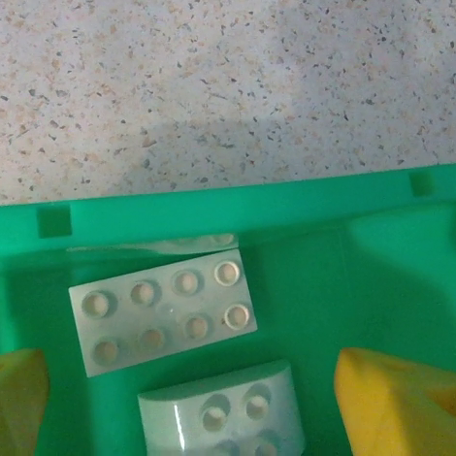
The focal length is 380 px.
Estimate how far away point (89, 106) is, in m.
0.163
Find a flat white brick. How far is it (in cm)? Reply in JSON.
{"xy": [160, 311], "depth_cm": 13.5}
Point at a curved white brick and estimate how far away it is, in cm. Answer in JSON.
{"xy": [223, 417], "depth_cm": 13.3}
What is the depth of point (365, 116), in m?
0.188
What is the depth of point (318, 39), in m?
0.189
